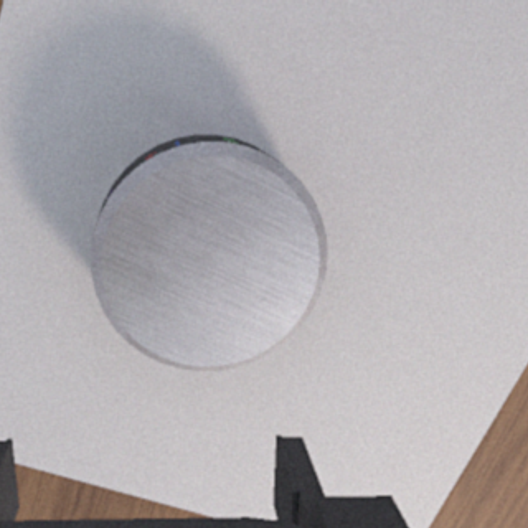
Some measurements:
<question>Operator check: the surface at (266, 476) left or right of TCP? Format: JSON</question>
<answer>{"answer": "right"}</answer>
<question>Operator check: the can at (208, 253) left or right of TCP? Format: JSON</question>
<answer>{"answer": "right"}</answer>
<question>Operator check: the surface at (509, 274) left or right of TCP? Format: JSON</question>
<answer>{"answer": "right"}</answer>
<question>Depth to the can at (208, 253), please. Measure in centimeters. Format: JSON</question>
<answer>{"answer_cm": 22.6}</answer>
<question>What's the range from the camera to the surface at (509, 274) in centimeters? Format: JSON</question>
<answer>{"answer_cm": 27.3}</answer>
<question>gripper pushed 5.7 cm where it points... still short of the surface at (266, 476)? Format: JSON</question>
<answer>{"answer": true}</answer>
